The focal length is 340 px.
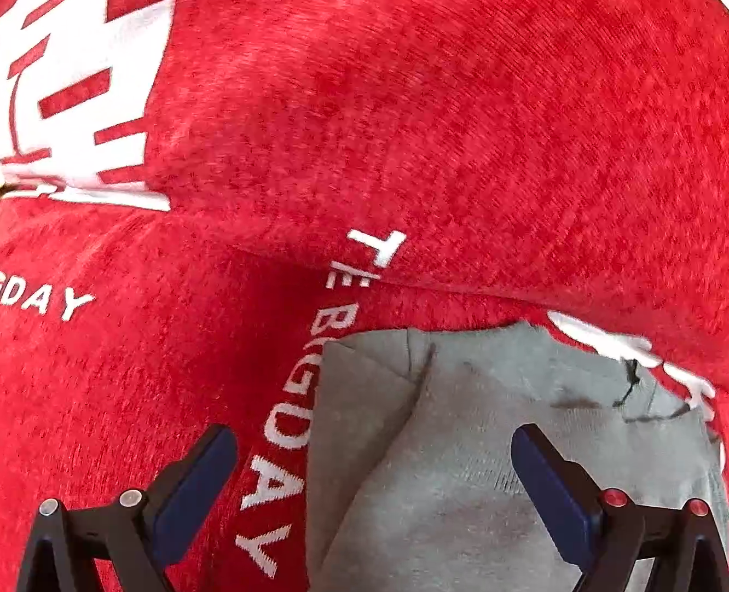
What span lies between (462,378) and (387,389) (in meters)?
0.046

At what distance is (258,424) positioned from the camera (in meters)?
0.175

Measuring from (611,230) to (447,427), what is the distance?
0.152 metres

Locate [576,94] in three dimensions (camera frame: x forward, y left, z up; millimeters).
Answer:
(129, -110, 111)

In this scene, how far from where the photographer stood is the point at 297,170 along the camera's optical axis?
0.646 feet

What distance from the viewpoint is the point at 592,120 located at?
134 millimetres

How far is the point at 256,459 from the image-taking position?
0.162 metres

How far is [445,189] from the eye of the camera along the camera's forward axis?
0.182 meters

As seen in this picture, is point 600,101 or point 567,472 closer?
point 567,472

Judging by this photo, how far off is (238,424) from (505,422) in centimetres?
15.4

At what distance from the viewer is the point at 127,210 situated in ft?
0.757

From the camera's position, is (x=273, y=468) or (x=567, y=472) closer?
(x=567, y=472)

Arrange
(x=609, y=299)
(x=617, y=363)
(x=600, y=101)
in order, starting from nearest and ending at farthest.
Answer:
1. (x=600, y=101)
2. (x=609, y=299)
3. (x=617, y=363)

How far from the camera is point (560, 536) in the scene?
6.2cm

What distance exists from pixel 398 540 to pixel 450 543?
0.086 ft

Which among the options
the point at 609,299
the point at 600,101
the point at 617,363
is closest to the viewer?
the point at 600,101

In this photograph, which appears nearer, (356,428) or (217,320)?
(356,428)

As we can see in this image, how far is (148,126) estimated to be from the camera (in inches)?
6.50

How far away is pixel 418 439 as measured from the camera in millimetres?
160

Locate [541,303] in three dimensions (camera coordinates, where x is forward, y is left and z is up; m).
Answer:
(0.219, -0.126, -0.003)

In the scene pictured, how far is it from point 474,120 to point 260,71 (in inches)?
4.55

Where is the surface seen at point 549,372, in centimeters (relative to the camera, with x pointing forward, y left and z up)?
(20.3, -12.8, -5.0)

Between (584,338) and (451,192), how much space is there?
6.72 inches
